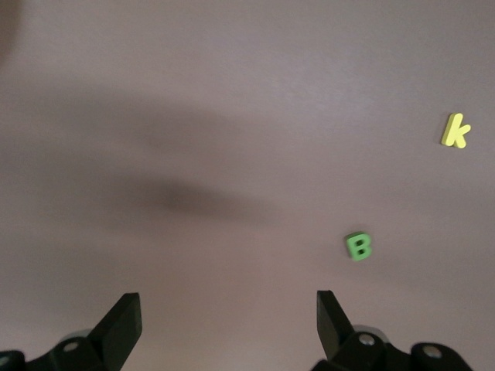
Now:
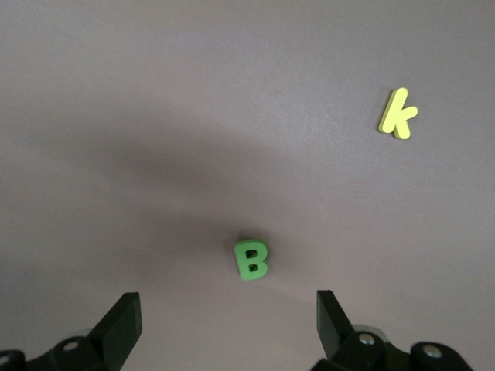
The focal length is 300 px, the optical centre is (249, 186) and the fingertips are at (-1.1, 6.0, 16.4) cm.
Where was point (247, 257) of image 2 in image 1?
[357, 244]
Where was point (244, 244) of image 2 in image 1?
[356, 236]
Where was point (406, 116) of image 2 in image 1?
[462, 132]
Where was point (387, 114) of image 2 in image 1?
[448, 133]
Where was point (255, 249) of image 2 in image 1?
[363, 239]
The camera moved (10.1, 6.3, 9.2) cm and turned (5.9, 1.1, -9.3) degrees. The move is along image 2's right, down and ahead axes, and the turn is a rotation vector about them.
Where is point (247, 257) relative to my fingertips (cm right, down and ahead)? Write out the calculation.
In image 1: (357, 244)
Lens distortion: small
Corrected for the turn = (357, 244) rotated by (-5.9, -1.1, 9.3) degrees = (340, 293)
Disparity in x = 340 - 247 = 93 px
Pixels from centre = 340 - 249 = 91 px
Depth = (focal length * move right - pixels from centre * move ahead) / disparity = (300 * 10.1 - 91 * 9.2) / 93 = (3030 - 837.2) / 93 = 2192.8 / 93 = 23.6 cm
Right of the camera = (x - centre x) * depth / focal length = (247 - 249) * 23.6 / 300 = -0.2 cm
Down from the camera = (y - centre y) * depth / focal length = (257 - 186) * 23.6 / 300 = 5.6 cm
Offset = (right, down, depth) - fingertips = (-0.2, 5.6, 23.6) - (-1.1, 6.0, 16.4) = (0.9, -0.4, 7.2) cm
Would the fingertips close on that exact spot? no
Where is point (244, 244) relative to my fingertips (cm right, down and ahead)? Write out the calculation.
In image 1: (356, 236)
Lens distortion: small
Corrected for the turn = (356, 236) rotated by (-5.9, -1.1, 9.3) degrees = (340, 285)
Disparity in x = 340 - 244 = 96 px
Pixels from centre = 340 - 249 = 91 px
Depth = (focal length * move right - pixels from centre * move ahead) / disparity = (300 * 10.1 - 91 * 9.2) / 96 = (3030 - 837.2) / 96 = 2192.8 / 96 = 22.8 cm
Right of the camera = (x - centre x) * depth / focal length = (244 - 249) * 22.8 / 300 = -0.4 cm
Down from the camera = (y - centre y) * depth / focal length = (244 - 186) * 22.8 / 300 = 4.4 cm
Offset = (right, down, depth) - fingertips = (-0.4, 4.4, 22.8) - (-1.1, 6.0, 16.4) = (0.7, -1.6, 6.4) cm
Would the fingertips close on that exact spot? no
